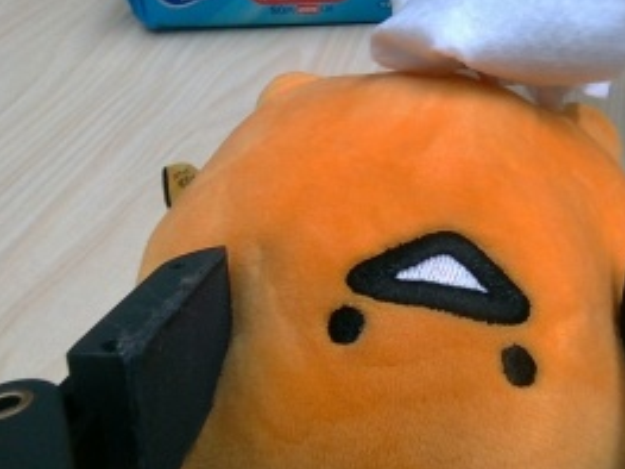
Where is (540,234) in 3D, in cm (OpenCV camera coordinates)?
(3.8, 0.0, 8.2)

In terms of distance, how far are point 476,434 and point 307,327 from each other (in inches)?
1.21

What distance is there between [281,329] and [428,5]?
7.5cm

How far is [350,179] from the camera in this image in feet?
0.293

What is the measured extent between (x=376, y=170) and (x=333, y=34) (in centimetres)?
24.4

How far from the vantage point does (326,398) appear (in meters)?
0.080

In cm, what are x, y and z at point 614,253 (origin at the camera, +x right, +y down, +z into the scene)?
(5.6, 0.4, 8.9)

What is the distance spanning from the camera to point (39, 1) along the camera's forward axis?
0.347 m

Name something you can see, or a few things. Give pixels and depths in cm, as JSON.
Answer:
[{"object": "wipe", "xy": [524, 13], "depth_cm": 10.0}, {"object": "plush", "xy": [412, 351], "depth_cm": 7.9}]

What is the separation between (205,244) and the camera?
9.7cm

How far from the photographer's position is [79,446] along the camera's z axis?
0.062m

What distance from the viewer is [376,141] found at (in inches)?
3.60

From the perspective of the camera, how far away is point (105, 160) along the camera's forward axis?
244 mm

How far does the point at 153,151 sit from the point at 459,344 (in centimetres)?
20.2

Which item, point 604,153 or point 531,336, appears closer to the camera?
point 531,336

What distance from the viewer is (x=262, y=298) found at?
0.290 feet

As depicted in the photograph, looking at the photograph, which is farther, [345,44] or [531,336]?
[345,44]

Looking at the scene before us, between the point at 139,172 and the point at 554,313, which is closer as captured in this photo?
the point at 554,313
